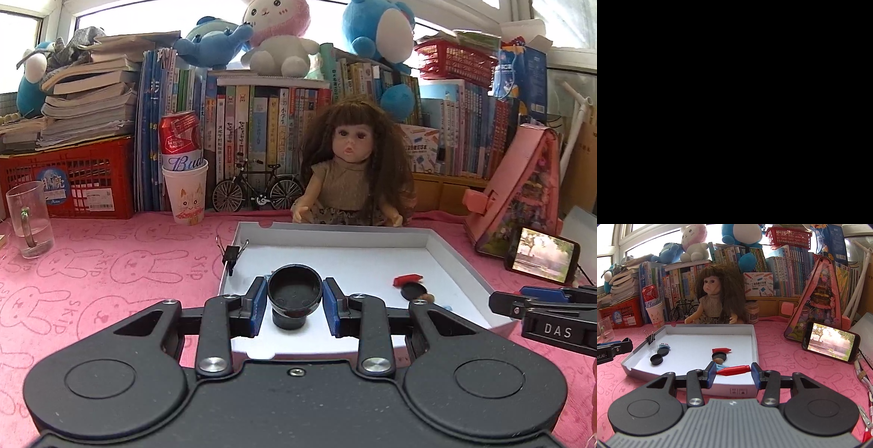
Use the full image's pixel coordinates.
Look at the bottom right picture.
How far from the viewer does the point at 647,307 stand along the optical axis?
1.394 feet

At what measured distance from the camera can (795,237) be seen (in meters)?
0.394

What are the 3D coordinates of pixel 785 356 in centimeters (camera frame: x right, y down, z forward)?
(12.5, 5.4, 28.8)

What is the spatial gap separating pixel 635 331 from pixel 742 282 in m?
0.503

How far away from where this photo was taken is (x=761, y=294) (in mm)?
485

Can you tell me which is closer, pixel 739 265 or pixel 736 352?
pixel 736 352

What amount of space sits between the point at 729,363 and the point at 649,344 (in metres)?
0.242

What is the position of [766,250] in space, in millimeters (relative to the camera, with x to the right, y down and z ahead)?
(163, -405, 514)

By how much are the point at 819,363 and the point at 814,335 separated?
7.5 cm

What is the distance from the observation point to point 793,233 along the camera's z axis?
385 mm

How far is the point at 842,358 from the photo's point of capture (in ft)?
0.780

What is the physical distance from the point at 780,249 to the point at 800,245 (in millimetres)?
118

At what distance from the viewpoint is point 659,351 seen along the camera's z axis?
30.0cm

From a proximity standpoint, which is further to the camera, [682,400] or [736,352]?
[736,352]

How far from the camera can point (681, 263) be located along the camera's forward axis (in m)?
0.464

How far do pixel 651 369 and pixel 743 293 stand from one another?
1.118 feet

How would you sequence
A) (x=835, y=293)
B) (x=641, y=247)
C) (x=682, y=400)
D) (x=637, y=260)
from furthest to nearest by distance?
(x=641, y=247) > (x=637, y=260) > (x=835, y=293) > (x=682, y=400)

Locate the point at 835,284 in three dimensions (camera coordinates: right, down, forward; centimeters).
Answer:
(25.0, -12.2, 22.5)

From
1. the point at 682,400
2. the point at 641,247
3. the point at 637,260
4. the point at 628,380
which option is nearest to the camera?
the point at 682,400

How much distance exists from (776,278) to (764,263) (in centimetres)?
9.2

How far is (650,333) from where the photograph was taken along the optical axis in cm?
43.0

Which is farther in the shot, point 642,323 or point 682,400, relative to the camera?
point 642,323

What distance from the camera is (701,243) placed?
18.25 inches
